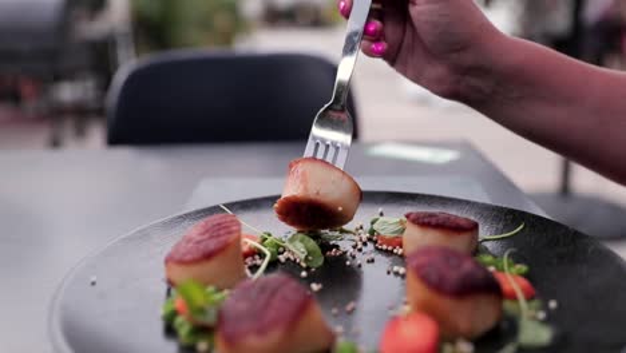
- How far off is the black chair @ (220,96) from the point at (198,62)?
- That's roughly 7.3 cm.
- Say which is more distant from the camera: the black chair @ (220,96) or the point at (529,226).
- The black chair @ (220,96) is more distant.
- which one is more distant the point at (198,62) or the point at (297,210)
- The point at (198,62) is further.
- How far is the point at (306,187) from where the picture was taken?
- The point at (306,187) sits about 113.9 cm away.
- Estimate, in the real 3D scene, the distance from the point at (529,226) to the point at (297,210).
- approx 23.8 cm
